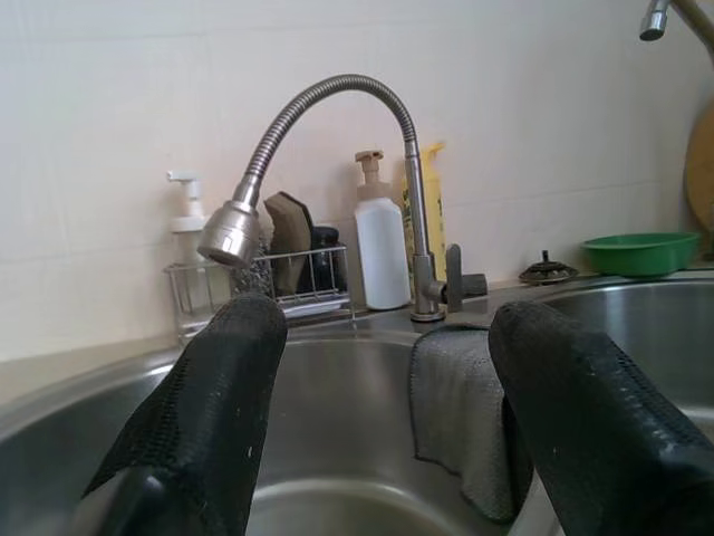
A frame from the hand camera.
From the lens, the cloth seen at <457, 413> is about 37.1 centimetres away.
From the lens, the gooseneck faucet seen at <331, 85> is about 42.1 centimetres away.
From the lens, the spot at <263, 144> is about 37.3 centimetres away.
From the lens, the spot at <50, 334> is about 49.9 centimetres away.
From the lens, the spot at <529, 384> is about 8.5 centimetres away.
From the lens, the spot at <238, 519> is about 6.4 centimetres away.
